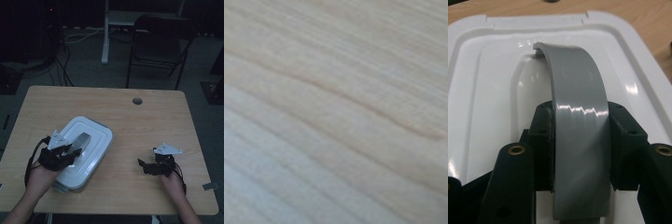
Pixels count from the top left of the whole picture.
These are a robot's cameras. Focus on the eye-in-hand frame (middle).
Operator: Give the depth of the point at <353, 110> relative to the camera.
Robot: about 14.9 cm
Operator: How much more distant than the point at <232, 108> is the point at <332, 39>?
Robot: about 2.3 cm
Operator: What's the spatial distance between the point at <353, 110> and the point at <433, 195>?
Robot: about 3.3 cm
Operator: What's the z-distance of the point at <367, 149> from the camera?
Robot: about 14.1 cm
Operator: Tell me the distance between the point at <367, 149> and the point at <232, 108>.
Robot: about 4.0 cm
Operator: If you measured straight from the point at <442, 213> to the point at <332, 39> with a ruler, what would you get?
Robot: about 6.7 cm
